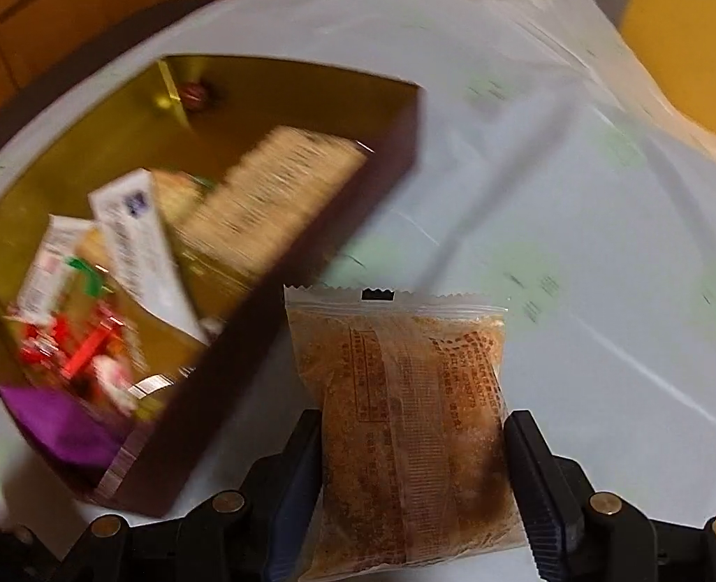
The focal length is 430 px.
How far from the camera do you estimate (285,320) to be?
0.215 metres

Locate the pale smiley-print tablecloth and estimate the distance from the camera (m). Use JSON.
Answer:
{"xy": [669, 348], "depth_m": 0.187}

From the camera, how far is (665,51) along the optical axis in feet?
1.855

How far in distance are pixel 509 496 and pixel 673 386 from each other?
0.470ft

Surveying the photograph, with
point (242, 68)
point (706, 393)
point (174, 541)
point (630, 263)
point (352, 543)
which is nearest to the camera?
point (174, 541)

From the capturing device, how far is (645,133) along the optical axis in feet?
0.897

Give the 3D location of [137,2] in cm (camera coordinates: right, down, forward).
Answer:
(-52.0, -64.3, 71.4)

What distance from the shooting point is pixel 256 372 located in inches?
8.06

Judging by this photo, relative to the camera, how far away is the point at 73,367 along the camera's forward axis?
0.203 meters

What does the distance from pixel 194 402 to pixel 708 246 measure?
317 millimetres

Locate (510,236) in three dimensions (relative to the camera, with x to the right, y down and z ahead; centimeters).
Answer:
(8.6, -3.2, 23.2)

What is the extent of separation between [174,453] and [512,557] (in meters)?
0.151

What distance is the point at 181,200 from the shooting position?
9.99 inches

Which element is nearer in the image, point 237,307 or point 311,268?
point 237,307

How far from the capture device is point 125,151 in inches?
13.49

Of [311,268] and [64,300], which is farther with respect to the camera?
[64,300]

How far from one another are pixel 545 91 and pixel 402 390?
0.284 m

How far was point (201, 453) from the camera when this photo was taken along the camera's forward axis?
0.183m
